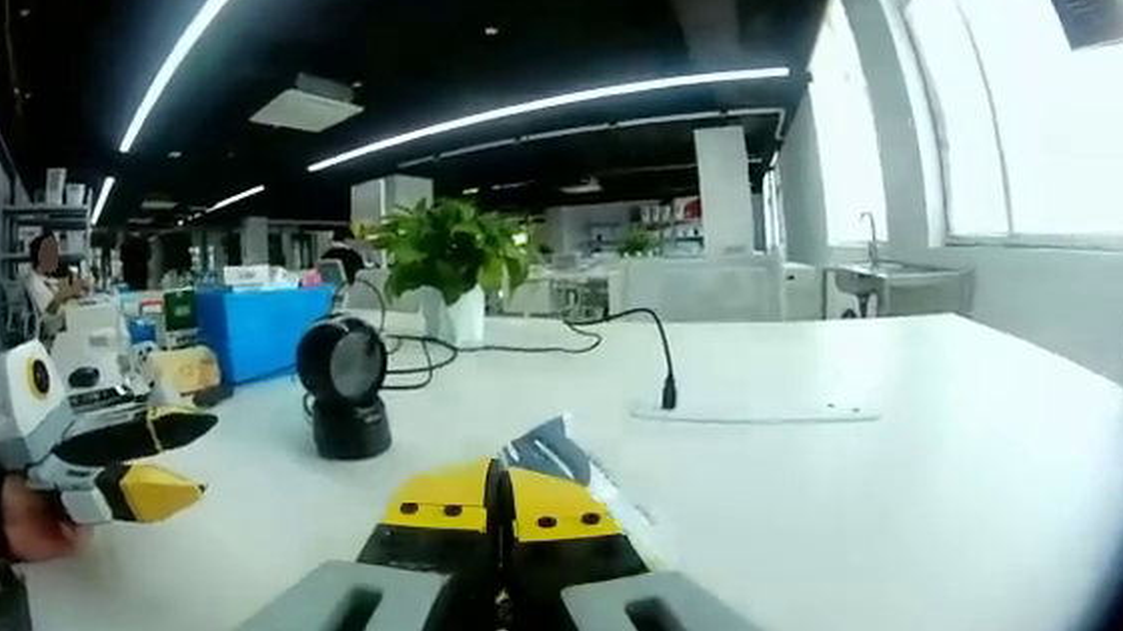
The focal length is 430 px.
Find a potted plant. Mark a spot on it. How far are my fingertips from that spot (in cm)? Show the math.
Where the fingertips would meet: pixel (554, 434), depth ≈ 12.8 cm
Potted plant: pixel (451, 251), depth ≈ 84.4 cm
Ahead = object depth - fingertip depth = 84.4 - 12.8 = 71.6 cm
Right of the fingertips ≈ -14.6 cm
Down from the fingertips ≈ -7.4 cm
Straight-line distance = sqrt(ahead^2 + right^2 + down^2) = sqrt(71.6^2 + (-14.6)^2 + (-7.4)^2) = 73.4 cm
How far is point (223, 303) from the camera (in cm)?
52.7
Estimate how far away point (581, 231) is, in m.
5.567
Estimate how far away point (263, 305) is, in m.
0.585
